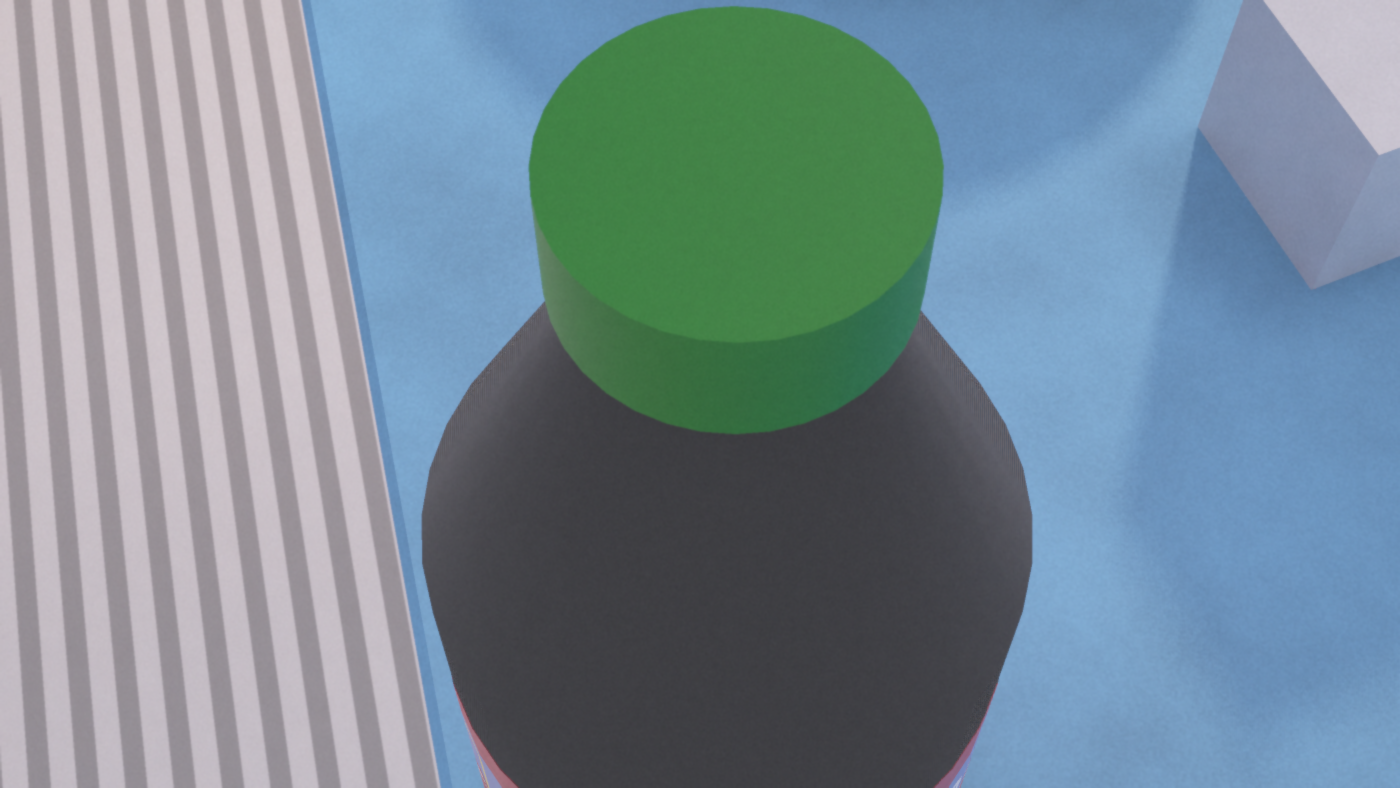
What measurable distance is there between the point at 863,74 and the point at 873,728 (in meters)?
0.061

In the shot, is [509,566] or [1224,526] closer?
[509,566]

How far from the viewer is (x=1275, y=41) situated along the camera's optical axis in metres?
0.340

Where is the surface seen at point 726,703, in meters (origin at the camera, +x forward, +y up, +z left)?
(0.166, -0.027, -0.002)

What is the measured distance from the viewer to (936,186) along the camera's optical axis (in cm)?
13.9

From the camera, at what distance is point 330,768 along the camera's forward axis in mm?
1024

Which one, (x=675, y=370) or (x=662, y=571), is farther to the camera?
(x=662, y=571)

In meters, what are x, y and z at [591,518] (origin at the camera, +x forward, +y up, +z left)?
(0.159, -0.010, 0.009)

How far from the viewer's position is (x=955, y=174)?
0.371 metres

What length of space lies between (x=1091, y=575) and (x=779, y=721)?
172 mm

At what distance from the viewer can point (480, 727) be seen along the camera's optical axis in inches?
7.54

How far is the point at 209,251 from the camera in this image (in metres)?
1.188

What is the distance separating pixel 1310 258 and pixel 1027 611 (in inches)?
3.47

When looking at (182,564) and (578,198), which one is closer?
(578,198)

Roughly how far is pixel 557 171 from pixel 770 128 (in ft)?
0.052

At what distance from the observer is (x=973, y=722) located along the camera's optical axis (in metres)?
0.190

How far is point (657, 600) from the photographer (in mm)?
160
